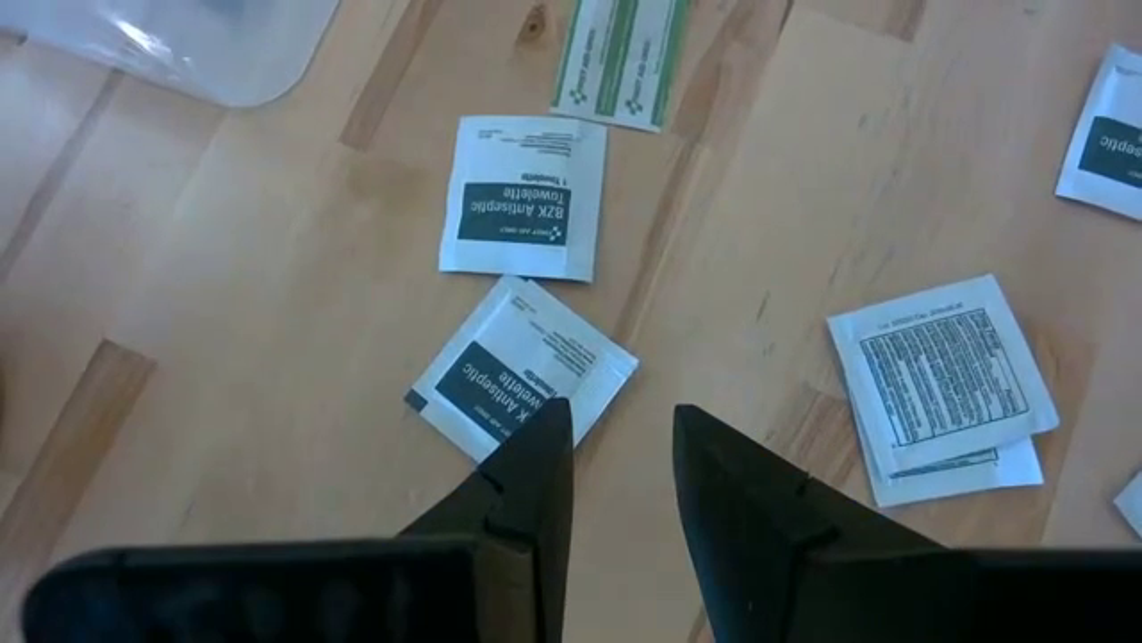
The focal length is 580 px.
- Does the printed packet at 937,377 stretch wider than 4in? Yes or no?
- no
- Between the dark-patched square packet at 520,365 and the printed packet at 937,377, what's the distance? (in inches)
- 5.2in
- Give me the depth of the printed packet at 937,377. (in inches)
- 7.1in
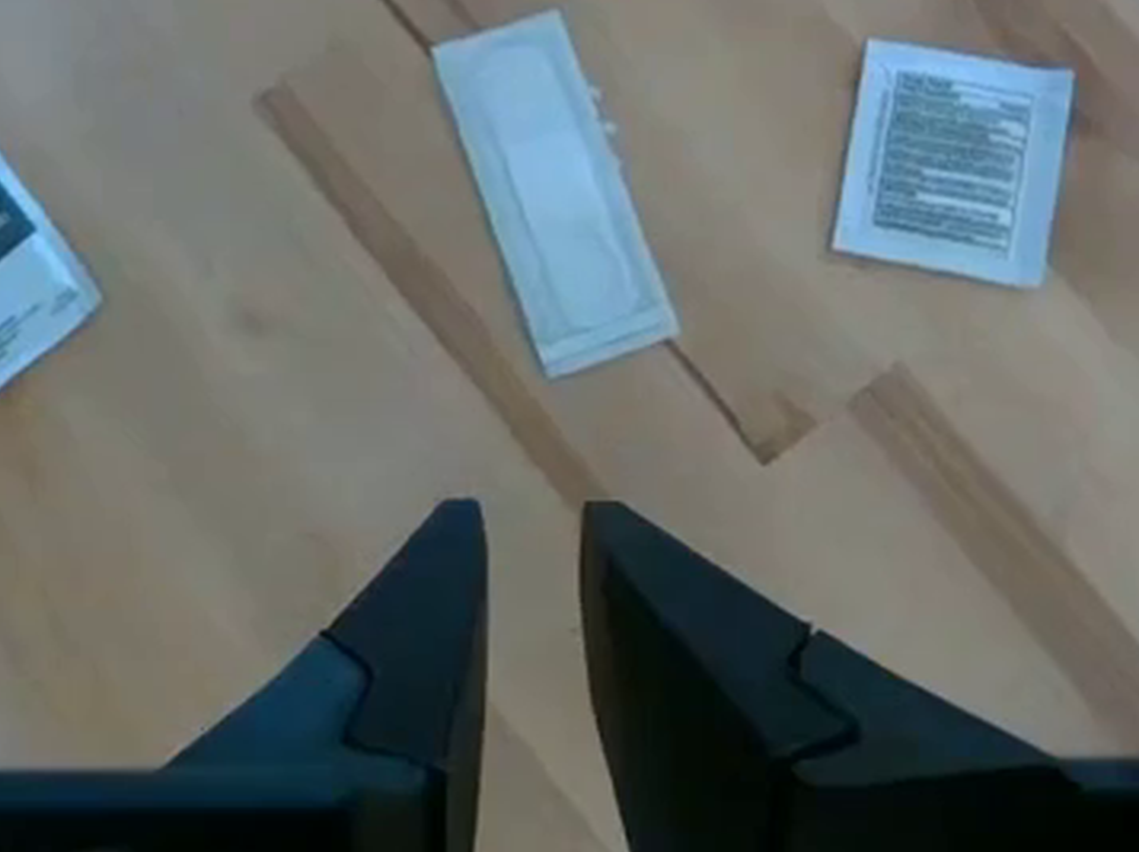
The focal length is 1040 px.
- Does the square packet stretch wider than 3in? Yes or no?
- no
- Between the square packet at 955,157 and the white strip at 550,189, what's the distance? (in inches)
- 4.0in
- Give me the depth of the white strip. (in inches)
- 10.3in
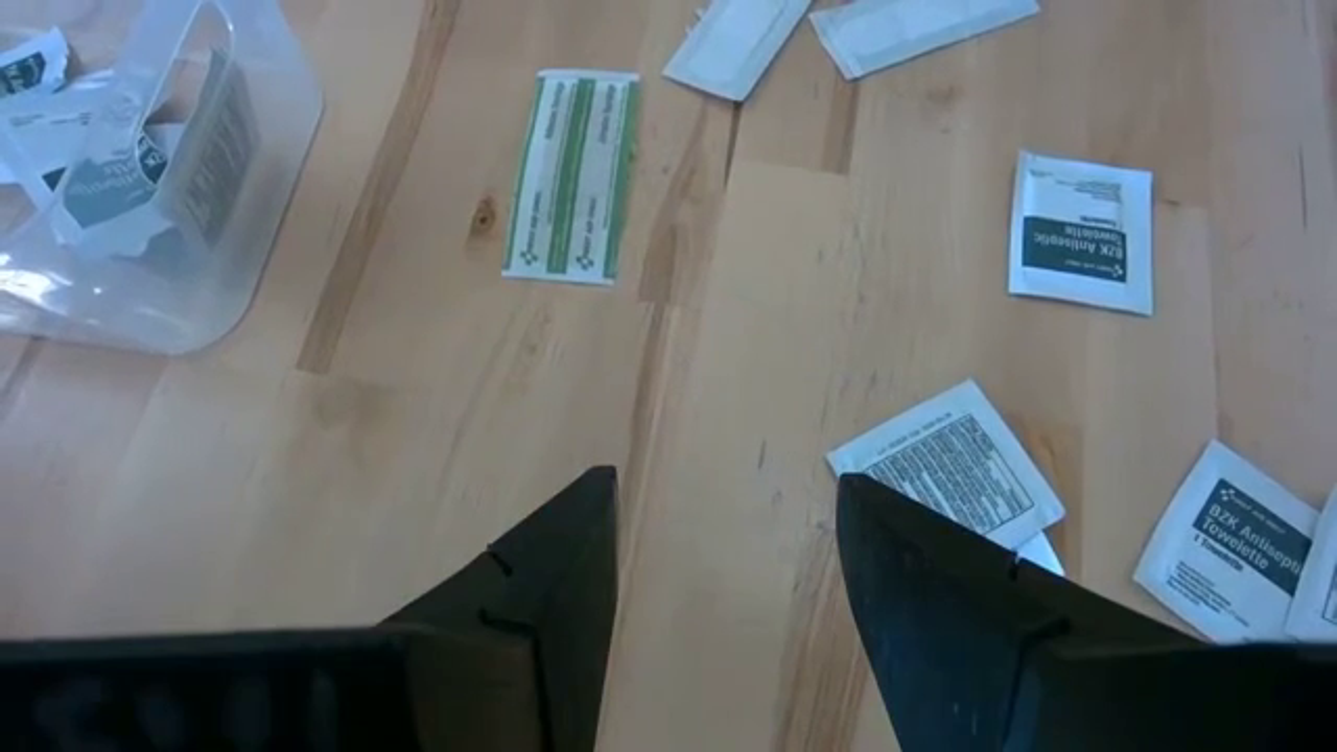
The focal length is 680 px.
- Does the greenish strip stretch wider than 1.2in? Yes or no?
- yes
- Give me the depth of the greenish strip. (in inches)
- 9.9in
